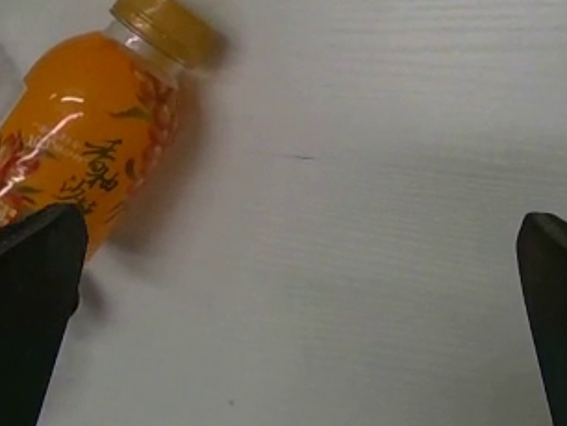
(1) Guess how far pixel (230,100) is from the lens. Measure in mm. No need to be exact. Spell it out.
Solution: three hundred thirteen millimetres
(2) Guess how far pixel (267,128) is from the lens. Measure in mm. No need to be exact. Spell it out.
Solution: three hundred eight millimetres
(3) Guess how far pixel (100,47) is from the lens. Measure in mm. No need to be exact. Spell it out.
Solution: two hundred eighty-one millimetres
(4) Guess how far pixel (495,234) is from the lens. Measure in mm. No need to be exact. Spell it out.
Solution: two hundred seventy-five millimetres
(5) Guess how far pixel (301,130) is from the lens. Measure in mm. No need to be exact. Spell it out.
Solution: three hundred one millimetres
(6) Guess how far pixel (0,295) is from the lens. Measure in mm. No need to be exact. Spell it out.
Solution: one hundred seventeen millimetres
